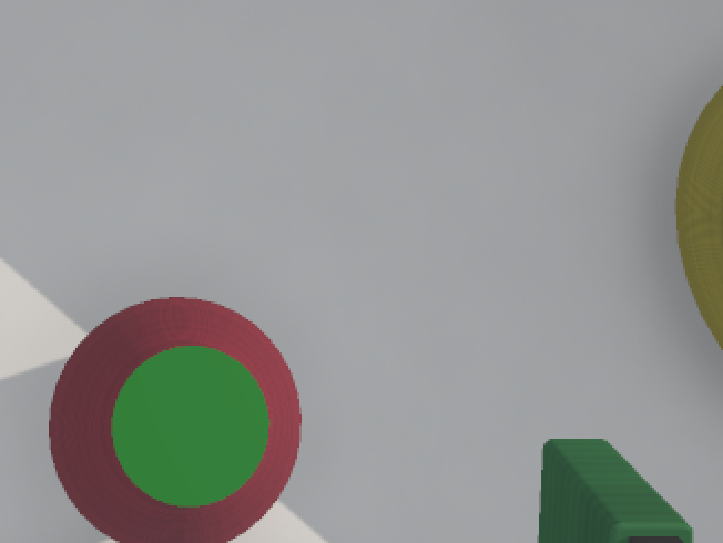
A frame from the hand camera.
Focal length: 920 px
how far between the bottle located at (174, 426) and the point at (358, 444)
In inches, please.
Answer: 6.1 inches.
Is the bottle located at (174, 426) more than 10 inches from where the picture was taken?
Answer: No.
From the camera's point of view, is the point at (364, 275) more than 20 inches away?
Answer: No.
